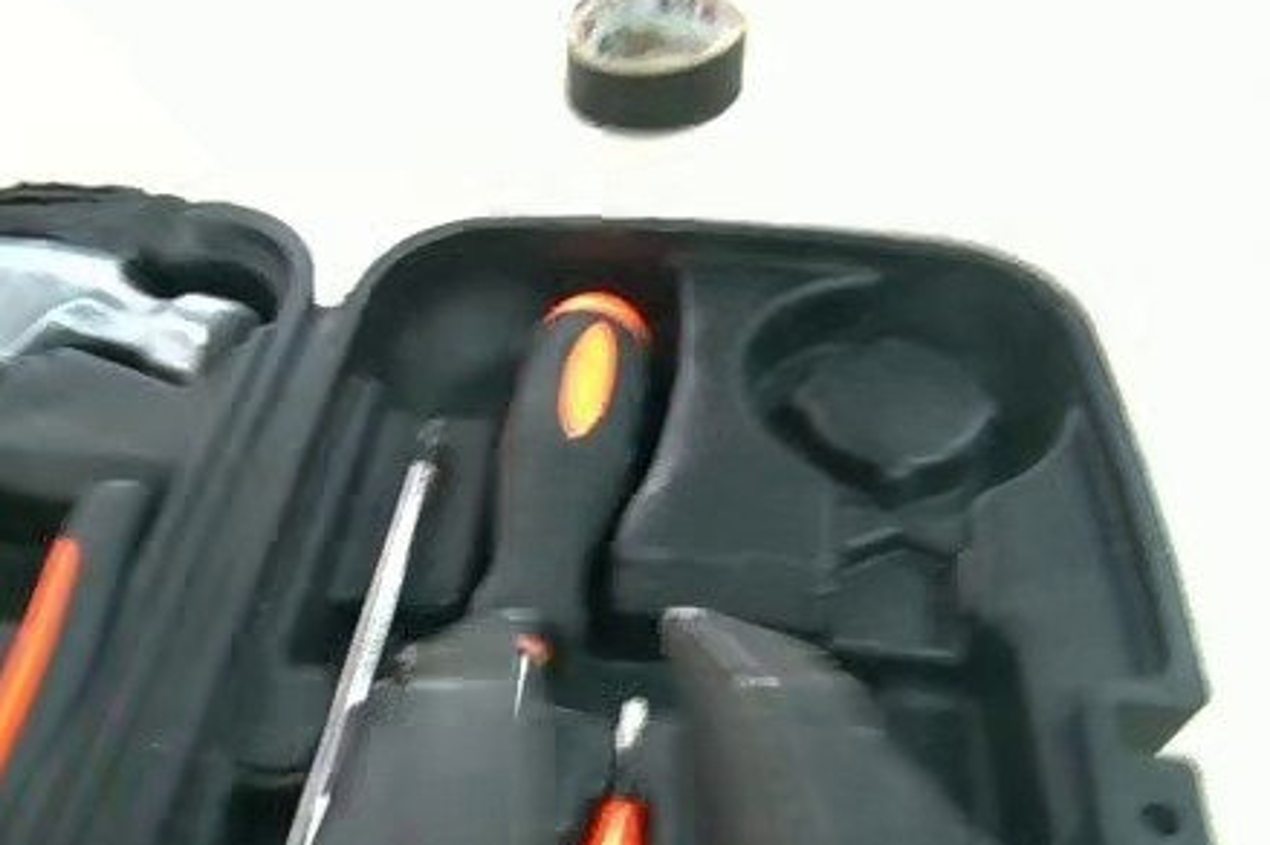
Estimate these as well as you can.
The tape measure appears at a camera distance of 31.4 centimeters.
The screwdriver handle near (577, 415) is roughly 2.4 centimeters across.
